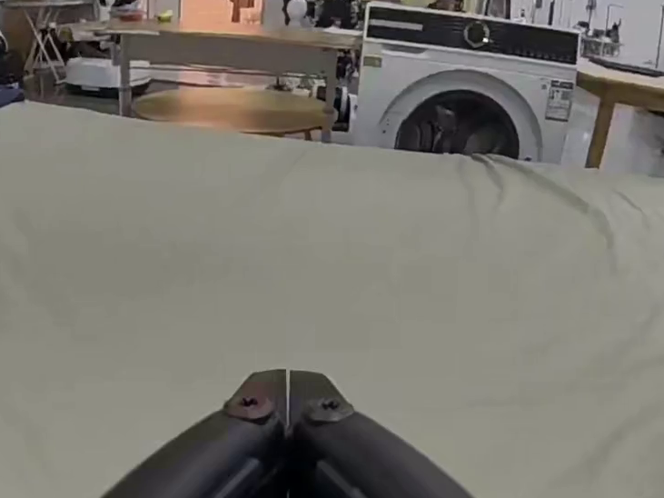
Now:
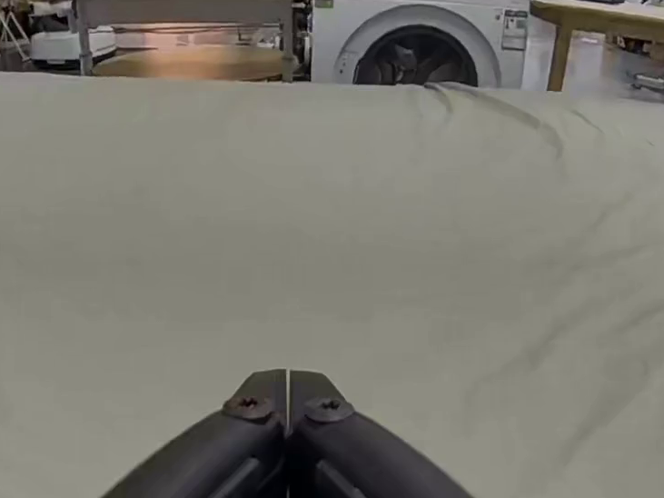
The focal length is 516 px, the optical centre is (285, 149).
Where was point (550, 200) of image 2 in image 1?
[604, 296]
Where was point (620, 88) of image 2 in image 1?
[650, 155]
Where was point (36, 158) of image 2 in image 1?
[86, 211]
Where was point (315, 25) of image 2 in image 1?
[361, 82]
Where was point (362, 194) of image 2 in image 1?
[423, 281]
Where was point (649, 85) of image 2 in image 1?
out of view
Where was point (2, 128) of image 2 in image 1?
[47, 171]
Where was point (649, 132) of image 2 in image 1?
out of view
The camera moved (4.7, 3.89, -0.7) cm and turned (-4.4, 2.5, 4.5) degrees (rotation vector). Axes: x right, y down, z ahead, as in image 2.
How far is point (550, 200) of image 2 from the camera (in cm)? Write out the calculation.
Same point in image 1: (604, 296)
Lens distortion: too large to triangulate
Depth by eye ≈ 49.7 cm
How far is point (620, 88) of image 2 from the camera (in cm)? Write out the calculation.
Same point in image 1: (650, 155)
Lens distortion: too large to triangulate
Depth by eye ≈ 367.6 cm
